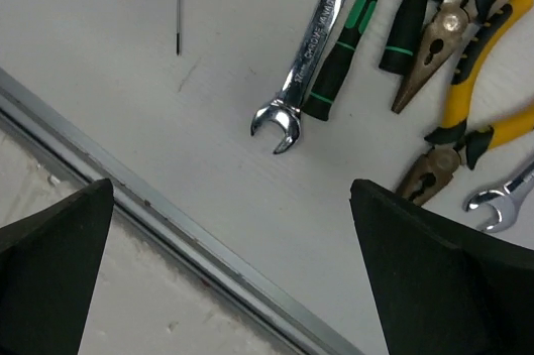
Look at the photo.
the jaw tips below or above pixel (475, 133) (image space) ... Below.
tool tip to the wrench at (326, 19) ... 15 cm.
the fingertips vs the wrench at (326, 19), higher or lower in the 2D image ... Lower.
